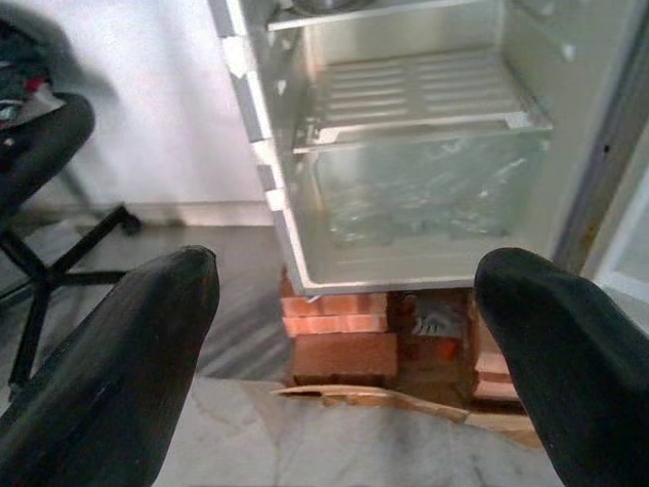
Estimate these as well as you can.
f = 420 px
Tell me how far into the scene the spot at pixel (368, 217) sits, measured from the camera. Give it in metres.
That's 0.751 metres.

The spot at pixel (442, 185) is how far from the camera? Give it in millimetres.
Somewhere near 680 millimetres.

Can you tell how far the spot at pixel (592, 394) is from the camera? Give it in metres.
Its depth is about 0.062 metres.

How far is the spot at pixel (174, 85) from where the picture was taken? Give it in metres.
0.947 metres.

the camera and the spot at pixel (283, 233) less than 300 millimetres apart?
Nope

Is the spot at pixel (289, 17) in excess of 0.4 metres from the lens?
Yep

